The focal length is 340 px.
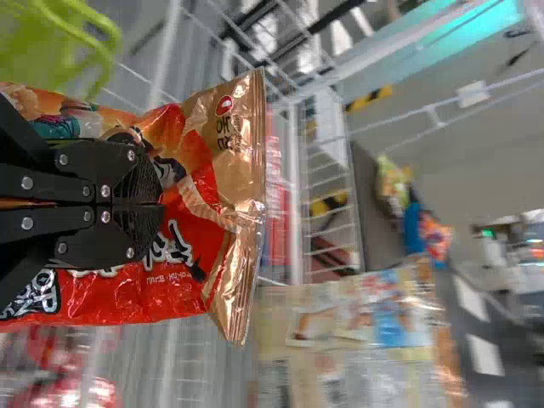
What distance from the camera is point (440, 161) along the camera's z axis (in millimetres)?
1648

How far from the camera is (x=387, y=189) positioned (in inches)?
54.35

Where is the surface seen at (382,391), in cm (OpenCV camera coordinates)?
(9.3, 16.5, 28.9)

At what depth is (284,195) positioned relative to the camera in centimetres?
52.6

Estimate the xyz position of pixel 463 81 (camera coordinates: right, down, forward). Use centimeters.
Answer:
(96.2, -62.1, 170.1)

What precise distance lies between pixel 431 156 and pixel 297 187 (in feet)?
4.520

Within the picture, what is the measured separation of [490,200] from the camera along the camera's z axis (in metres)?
1.828

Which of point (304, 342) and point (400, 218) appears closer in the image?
point (304, 342)

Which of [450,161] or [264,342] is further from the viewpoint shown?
[450,161]

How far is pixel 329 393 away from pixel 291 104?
1.516ft

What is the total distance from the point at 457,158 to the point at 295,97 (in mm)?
1304

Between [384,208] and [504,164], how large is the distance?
0.674 metres

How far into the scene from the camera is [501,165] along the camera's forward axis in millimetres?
1575

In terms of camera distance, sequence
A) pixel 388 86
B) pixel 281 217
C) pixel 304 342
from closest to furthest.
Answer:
pixel 304 342 → pixel 281 217 → pixel 388 86

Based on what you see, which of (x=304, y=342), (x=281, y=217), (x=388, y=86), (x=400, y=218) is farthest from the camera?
(x=388, y=86)

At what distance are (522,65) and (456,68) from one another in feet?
1.004

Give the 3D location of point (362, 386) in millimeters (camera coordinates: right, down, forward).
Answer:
(77, 164, 294)

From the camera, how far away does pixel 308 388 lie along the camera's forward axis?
302mm

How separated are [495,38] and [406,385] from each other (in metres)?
1.939

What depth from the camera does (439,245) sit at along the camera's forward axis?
1.474m

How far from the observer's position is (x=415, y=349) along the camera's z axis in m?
0.300

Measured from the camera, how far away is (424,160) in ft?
5.573

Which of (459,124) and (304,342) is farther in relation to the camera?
(459,124)
